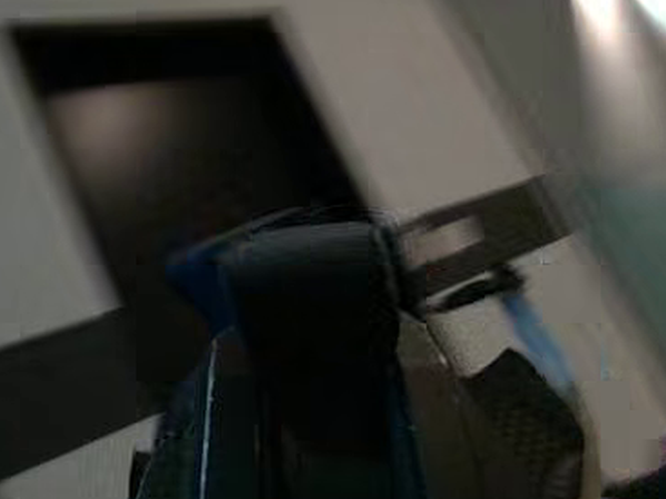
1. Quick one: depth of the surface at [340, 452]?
81 millimeters
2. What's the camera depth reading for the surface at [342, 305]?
84 millimeters
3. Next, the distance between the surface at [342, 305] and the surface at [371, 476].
18 millimeters
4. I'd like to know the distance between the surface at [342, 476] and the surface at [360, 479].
2 millimeters
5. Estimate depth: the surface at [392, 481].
78 millimeters
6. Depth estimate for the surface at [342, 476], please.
79 millimeters
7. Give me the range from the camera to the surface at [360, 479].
79 millimeters
